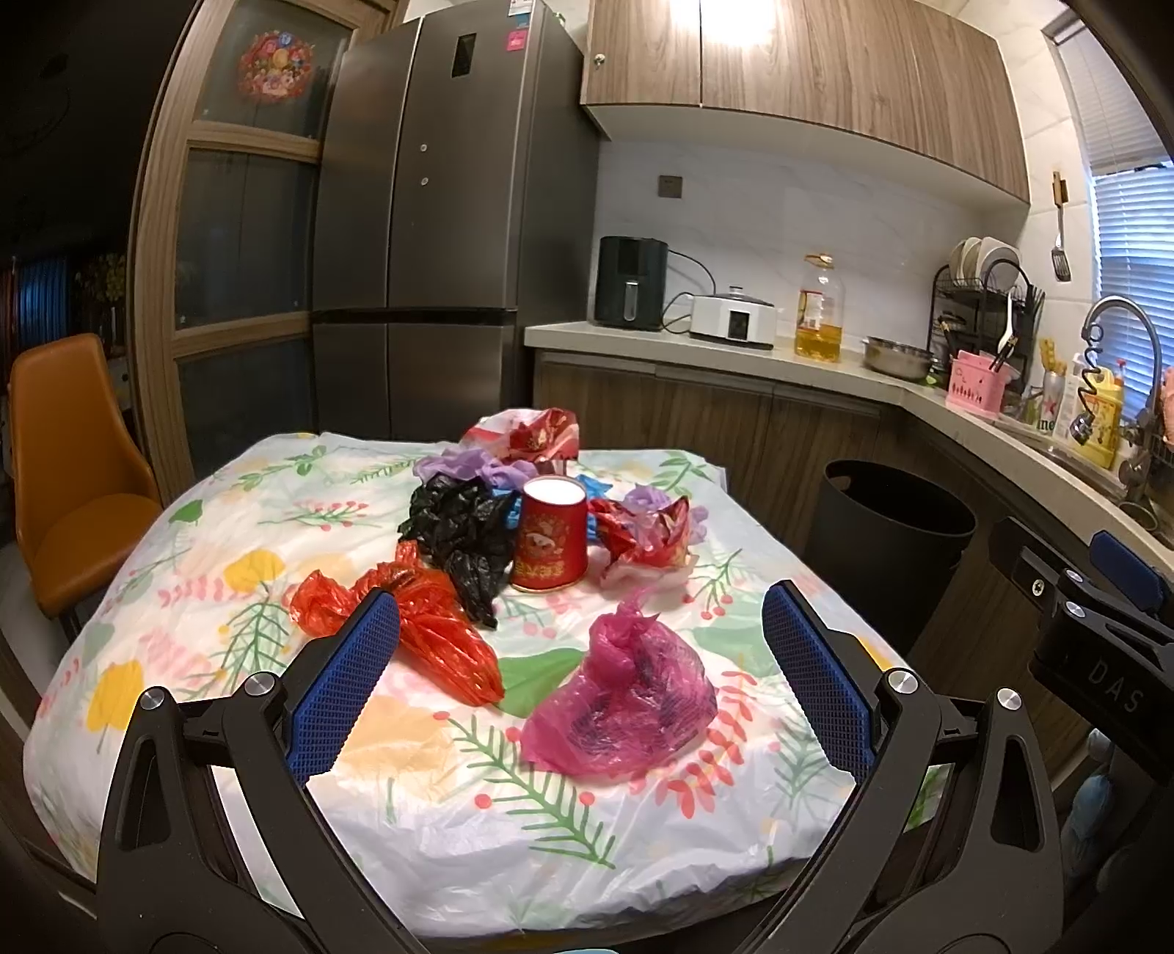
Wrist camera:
the fridge at 434,219 z-depth (inches)	37.6
distant one of the pink bag at 624,704, the floral cover at 439,792	pink bag
the red paper cup at 551,531 measured width (inches)	2.3
greater camera distance (the orange-red bag at 434,630, the black bag at 461,535)	black bag
